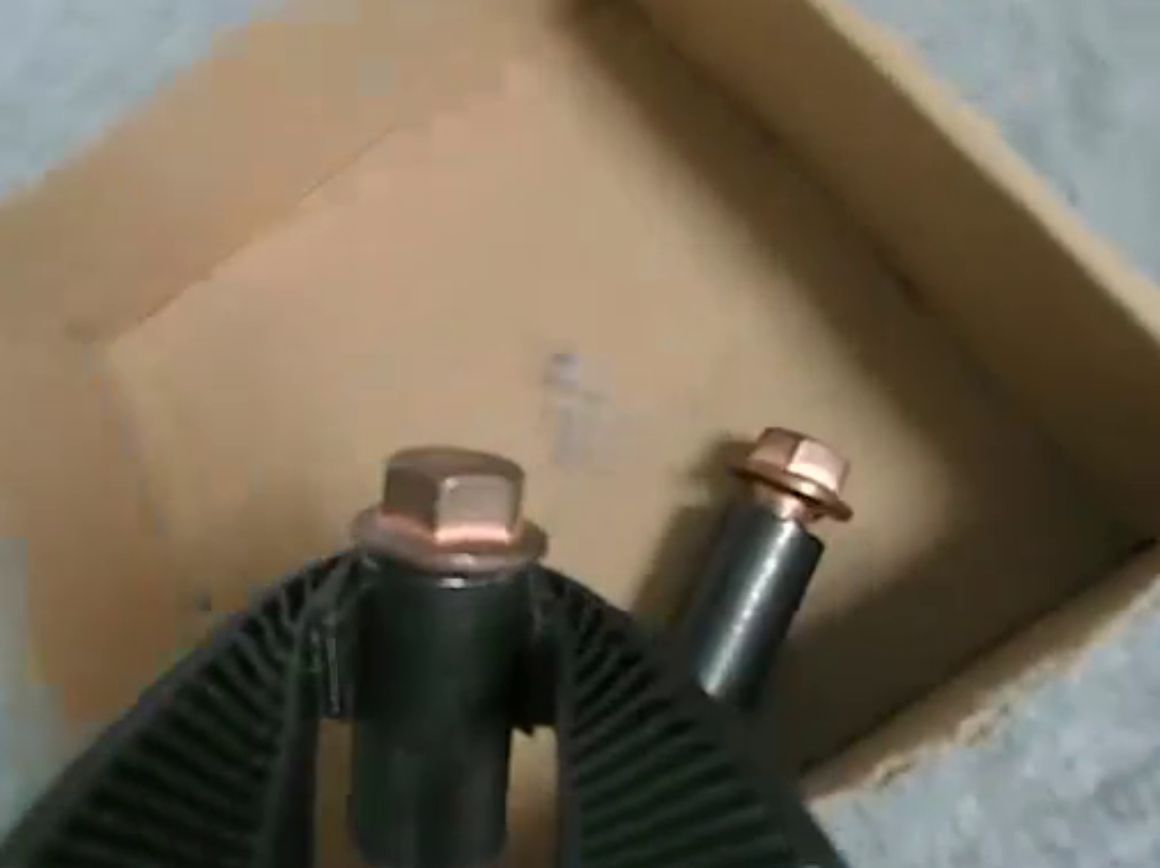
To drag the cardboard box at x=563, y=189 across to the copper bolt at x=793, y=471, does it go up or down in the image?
down
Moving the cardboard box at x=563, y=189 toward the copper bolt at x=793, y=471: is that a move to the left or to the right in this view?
right
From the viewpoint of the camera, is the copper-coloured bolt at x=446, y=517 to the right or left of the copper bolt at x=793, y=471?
left
